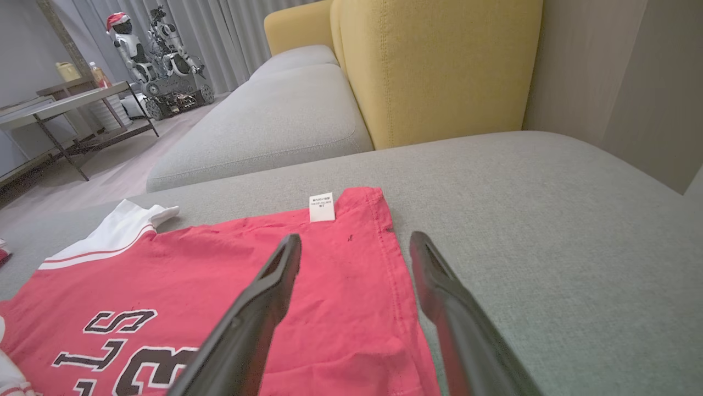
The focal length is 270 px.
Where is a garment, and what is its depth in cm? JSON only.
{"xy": [111, 317], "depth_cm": 23.2}
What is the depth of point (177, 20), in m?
2.923
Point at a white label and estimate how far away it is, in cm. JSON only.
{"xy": [321, 201], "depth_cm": 28.7}
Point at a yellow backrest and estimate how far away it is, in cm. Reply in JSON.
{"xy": [435, 55], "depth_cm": 46.1}
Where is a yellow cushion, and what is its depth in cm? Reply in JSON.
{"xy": [296, 26], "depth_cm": 236.9}
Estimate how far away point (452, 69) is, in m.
0.475
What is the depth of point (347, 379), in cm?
16.1
